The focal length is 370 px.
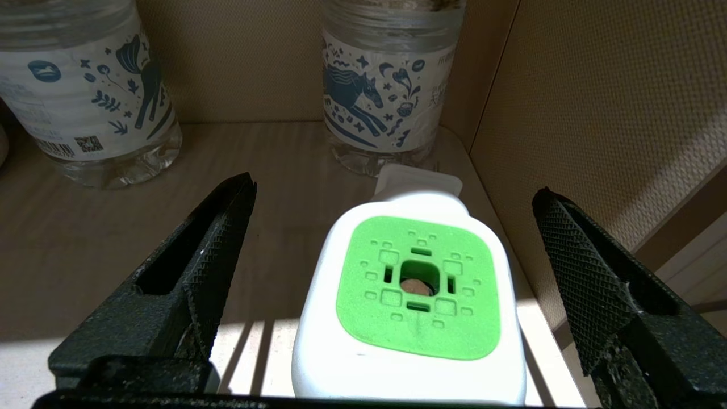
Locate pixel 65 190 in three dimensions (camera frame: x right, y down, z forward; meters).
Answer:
(-0.164, -0.009, 0.198)

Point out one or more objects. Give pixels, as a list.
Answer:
- green cap (417,287)

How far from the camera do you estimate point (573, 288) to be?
95 mm

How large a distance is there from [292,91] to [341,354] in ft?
0.65

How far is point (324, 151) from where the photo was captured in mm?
231

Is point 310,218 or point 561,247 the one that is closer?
point 561,247

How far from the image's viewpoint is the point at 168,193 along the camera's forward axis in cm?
20.1

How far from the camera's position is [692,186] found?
96 mm

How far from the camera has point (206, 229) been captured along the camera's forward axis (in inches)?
3.54

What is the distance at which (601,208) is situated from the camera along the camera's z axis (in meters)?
0.13

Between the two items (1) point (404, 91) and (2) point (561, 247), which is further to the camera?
(1) point (404, 91)

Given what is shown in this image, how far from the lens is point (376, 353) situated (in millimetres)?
69

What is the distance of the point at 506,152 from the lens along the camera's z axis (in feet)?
0.63

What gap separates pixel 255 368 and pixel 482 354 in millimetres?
102

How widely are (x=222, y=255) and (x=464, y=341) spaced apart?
60mm

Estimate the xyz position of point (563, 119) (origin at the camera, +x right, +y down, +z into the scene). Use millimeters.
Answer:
(80, -35, 145)

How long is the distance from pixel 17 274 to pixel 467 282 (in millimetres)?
194
